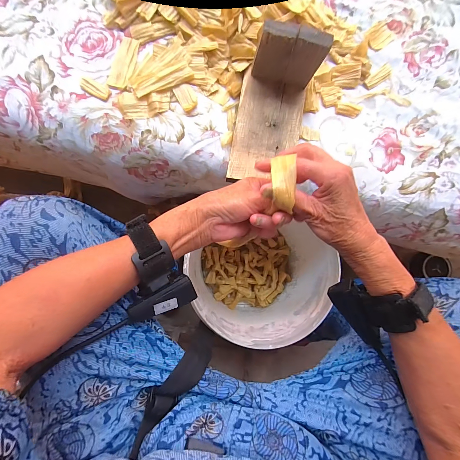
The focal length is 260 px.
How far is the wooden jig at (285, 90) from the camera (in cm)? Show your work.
Edge pixels: (293, 22), (237, 180)
Actual size ≈ 19.9 cm
Size in the image = √((293 − 237)² + (180 − 22)²) = 168 px
Distance from the camera = focal length × actual size / size in the image = 260 × 19.9 / 168 = 30.8 cm
